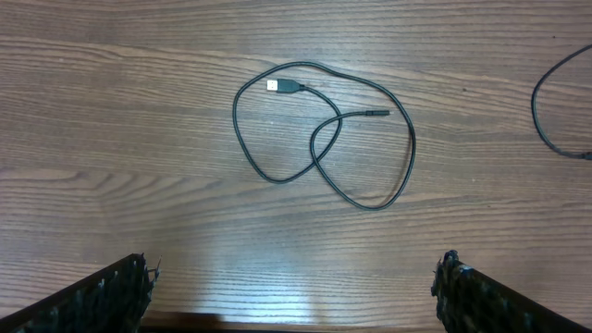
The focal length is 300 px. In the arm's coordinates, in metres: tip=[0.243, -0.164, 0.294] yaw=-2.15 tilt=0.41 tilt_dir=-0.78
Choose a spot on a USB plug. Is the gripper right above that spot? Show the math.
USB plug: pixel (282, 86)
Spot straight below the gripper: (277, 179)
Gap right in the image: about 0.006 m
Gap up in the image: about 0.119 m
Image right, in the arm's axes = (cos(yaw), sin(yaw)) = (cos(-2.15), sin(-2.15)) = (-0.547, -0.837)
Image up, in the arm's axes = (-sin(yaw), cos(yaw)) = (0.837, -0.547)
Move = gap right * image right + gap up * image up = 0.006 * (-0.547, -0.837) + 0.119 * (0.837, -0.547) = (0.096, -0.070) m
New position = tip + move = (0.243, -0.164) + (0.096, -0.070) = (0.339, -0.234) m
Length of the move = sqrt(0.096^2 + (-0.070)^2) = 0.119 m
Lined up (within 0.02 m)? 0.119 >= 0.02, so no
